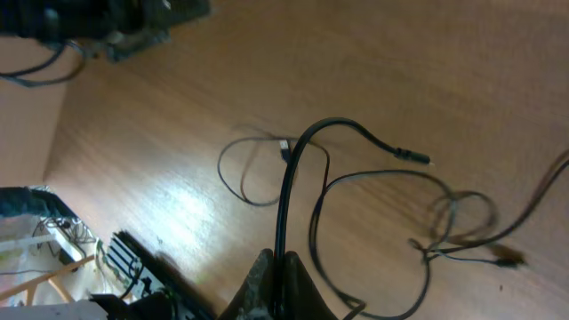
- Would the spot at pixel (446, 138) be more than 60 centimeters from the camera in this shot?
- Nope.
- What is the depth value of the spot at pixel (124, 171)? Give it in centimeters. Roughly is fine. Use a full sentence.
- The distance from the camera to the spot at pixel (124, 171) is 63 centimeters.
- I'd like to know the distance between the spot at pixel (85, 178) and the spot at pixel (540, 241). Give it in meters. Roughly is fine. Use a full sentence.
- In the real scene, the spot at pixel (85, 178) and the spot at pixel (540, 241) are separated by 0.85 meters, point to point.
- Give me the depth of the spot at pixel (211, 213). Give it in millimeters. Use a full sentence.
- The spot at pixel (211, 213) has a depth from the camera of 514 millimeters.
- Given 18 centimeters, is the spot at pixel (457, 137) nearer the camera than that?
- Nope.
